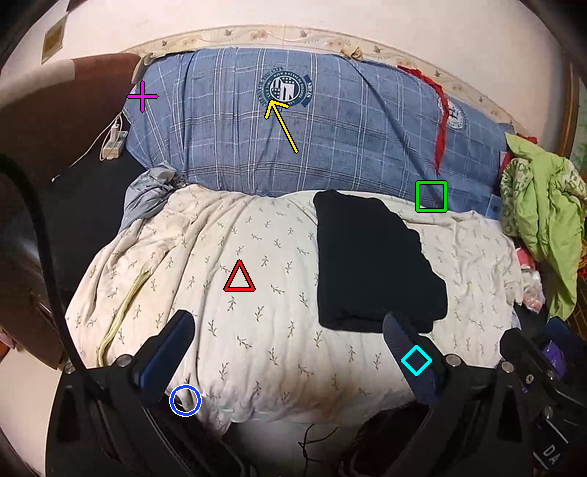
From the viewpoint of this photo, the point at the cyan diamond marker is 7 centimeters away.
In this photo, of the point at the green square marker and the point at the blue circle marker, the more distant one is the point at the green square marker.
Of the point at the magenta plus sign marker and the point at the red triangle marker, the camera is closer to the point at the red triangle marker.
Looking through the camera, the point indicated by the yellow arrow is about 55 centimeters away.
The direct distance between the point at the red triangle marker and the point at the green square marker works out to 66 centimeters.
